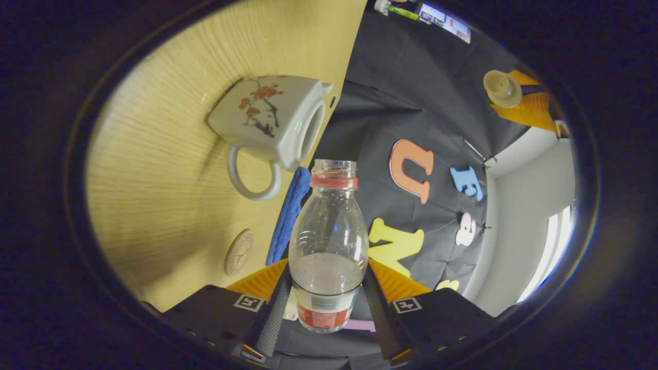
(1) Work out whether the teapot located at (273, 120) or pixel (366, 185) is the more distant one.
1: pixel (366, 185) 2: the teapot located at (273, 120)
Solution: 1
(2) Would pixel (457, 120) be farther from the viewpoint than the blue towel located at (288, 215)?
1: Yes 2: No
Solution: 1
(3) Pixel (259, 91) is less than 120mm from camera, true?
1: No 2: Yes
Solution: 2
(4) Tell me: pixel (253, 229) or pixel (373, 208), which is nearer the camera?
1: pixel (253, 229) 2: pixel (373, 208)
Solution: 1
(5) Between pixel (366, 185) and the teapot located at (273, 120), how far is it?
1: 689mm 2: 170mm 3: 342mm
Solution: 1
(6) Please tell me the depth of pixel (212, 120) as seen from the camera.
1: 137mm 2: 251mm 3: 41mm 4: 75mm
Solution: 4
